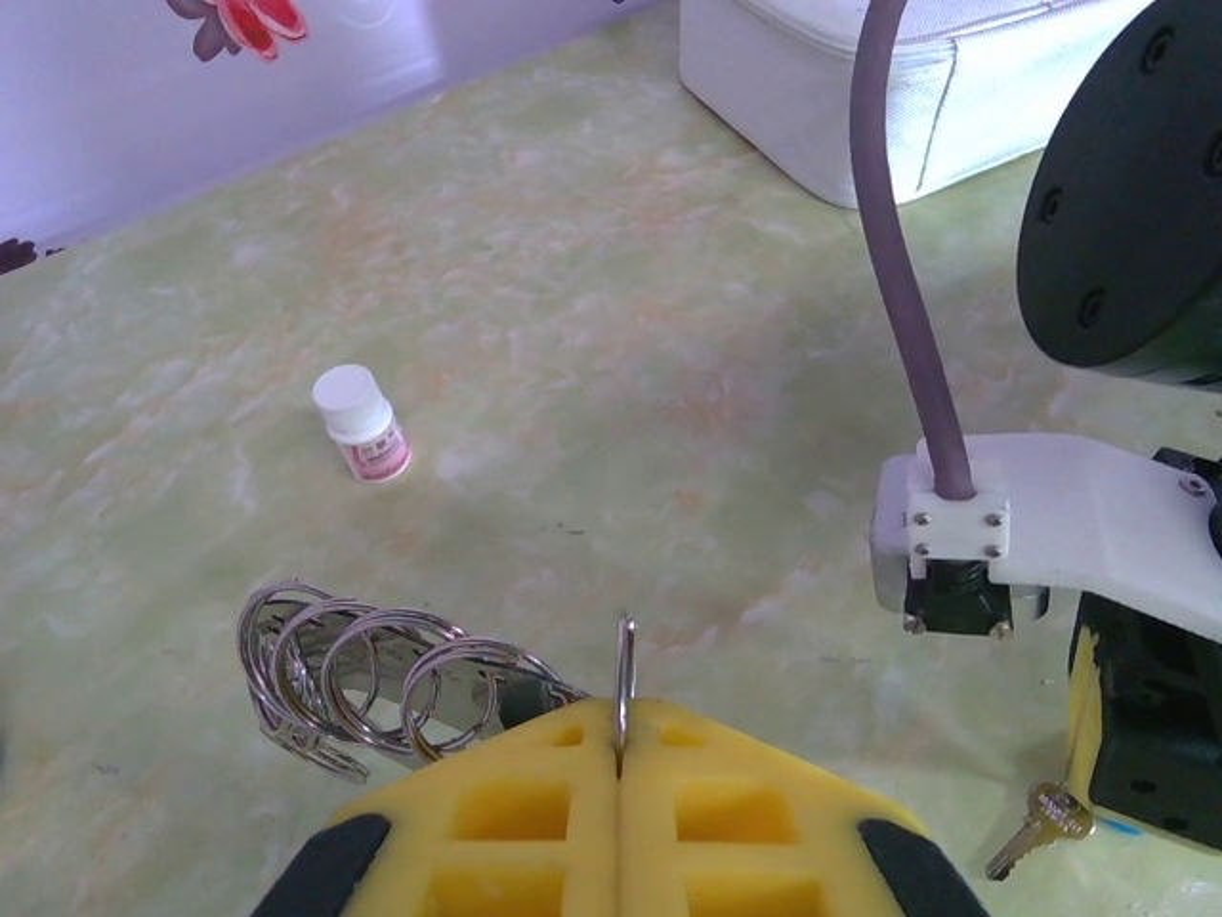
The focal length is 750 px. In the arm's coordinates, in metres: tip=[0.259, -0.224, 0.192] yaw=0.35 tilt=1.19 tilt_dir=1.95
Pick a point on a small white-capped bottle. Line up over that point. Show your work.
Small white-capped bottle: at (358, 415)
Going straight down, the gripper lands at: (654, 908)
Error right in the picture ≈ -0.117 m
Error up in the picture ≈ 0.166 m
Picture right, in the arm's axes = (cos(yaw), sin(yaw)) = (cos(0.35), sin(0.35)) = (0.939, 0.343)
Picture up, in the arm's axes = (-sin(yaw), cos(yaw)) = (-0.343, 0.939)
Move = error right × picture right + error up × picture up = -0.117 × (0.939, 0.343) + 0.166 × (-0.343, 0.939) = (-0.167, 0.116) m
New position = tip + move = (0.259, -0.224) + (-0.167, 0.116) = (0.092, -0.108) m
Length of the move = √((-0.167)² + 0.116²) = 0.203 m
Already lined up (within 0.02 m)? 0.203 ≥ 0.02, so no
